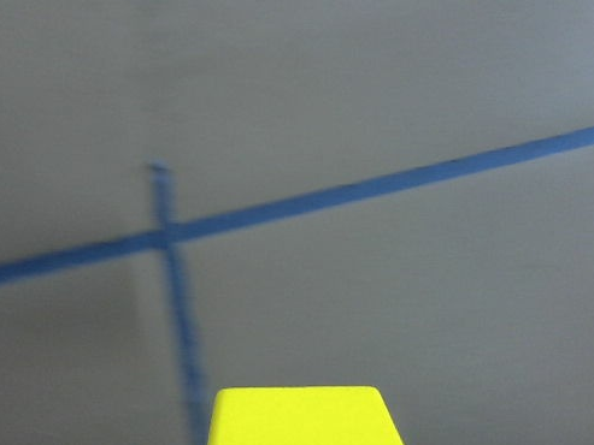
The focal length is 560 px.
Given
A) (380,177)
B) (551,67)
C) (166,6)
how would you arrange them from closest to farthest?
(166,6) → (380,177) → (551,67)

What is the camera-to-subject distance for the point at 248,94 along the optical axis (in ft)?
0.896

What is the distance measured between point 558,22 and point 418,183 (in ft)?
0.395

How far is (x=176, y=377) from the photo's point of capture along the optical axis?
27.2 cm

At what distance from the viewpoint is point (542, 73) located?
31.1 centimetres

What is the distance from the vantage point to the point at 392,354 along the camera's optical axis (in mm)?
299

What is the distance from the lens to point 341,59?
283 millimetres

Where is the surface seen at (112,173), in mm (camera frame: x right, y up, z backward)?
(-87, 23, -259)

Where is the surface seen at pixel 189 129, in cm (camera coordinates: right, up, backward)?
(-5.2, 4.5, -26.7)

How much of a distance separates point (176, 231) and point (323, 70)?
109 mm

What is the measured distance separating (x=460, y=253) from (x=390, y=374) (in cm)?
7.5

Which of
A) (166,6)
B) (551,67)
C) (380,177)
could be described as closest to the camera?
(166,6)

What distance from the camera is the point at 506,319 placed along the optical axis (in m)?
0.314

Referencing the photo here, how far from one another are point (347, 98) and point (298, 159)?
41mm

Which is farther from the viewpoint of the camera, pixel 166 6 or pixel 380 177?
pixel 380 177

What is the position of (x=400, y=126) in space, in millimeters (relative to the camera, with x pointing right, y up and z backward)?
(54, 50, -293)

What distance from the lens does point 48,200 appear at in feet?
0.831

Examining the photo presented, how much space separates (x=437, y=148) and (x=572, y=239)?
96mm

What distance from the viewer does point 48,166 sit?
0.253 m

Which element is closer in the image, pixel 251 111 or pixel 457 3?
pixel 251 111

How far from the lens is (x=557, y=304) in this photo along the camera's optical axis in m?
0.321

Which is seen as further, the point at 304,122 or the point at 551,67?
the point at 551,67

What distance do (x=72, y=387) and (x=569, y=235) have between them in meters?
0.274
